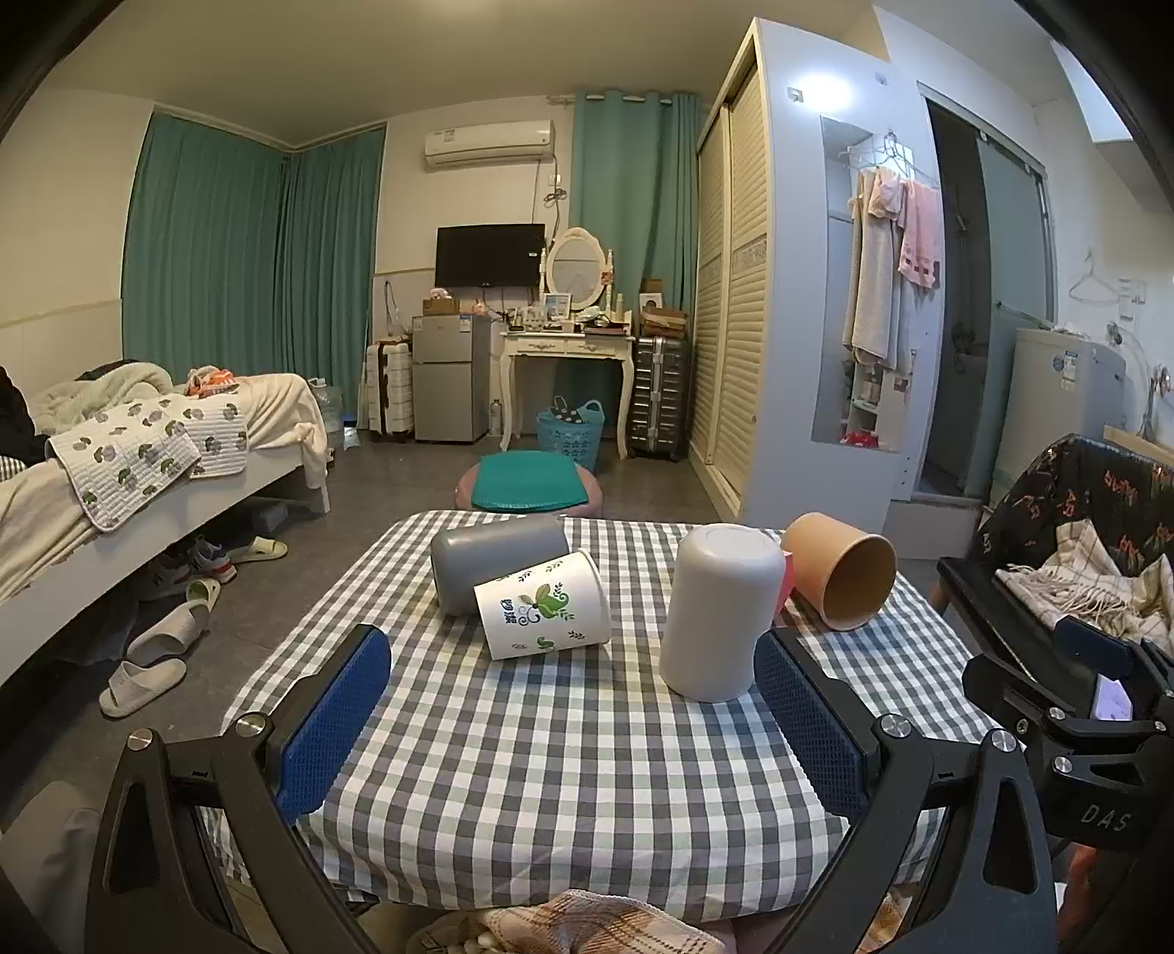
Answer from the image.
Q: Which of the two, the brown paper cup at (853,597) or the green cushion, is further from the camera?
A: The green cushion
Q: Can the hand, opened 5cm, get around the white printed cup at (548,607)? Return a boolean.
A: False
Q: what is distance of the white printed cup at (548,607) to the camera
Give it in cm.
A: 28.1cm
